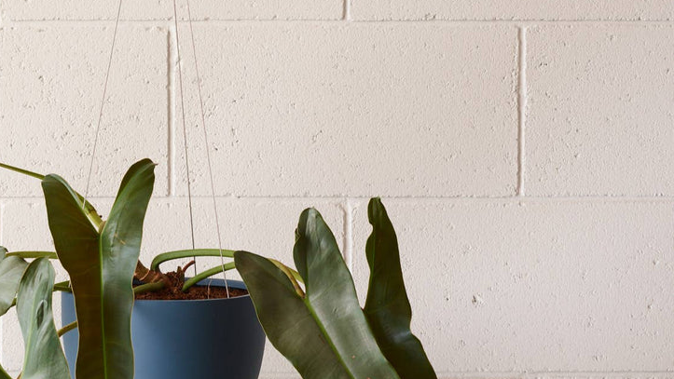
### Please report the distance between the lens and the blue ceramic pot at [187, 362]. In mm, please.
1836 millimetres

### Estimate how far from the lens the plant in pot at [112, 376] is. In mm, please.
1685 millimetres

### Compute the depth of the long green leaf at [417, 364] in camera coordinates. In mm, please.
1741 millimetres

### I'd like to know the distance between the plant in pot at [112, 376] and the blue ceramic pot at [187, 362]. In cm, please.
16.7 centimetres

